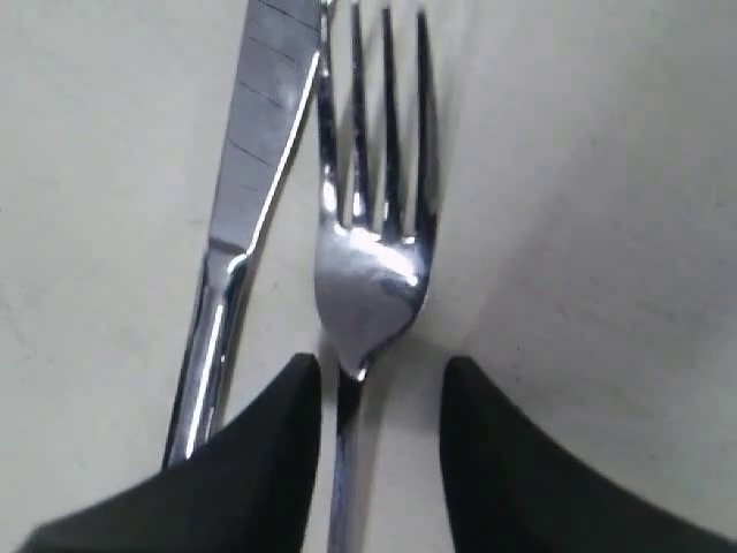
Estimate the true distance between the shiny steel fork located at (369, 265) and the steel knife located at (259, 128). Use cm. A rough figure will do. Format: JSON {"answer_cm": 4}
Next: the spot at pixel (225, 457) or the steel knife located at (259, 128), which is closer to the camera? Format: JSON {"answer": "spot at pixel (225, 457)"}
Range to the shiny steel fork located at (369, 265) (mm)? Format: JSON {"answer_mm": 123}
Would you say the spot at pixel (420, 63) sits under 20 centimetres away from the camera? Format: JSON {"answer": true}
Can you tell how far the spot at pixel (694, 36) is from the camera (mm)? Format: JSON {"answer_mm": 100}
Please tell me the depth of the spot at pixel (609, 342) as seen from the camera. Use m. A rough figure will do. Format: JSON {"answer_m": 0.12}
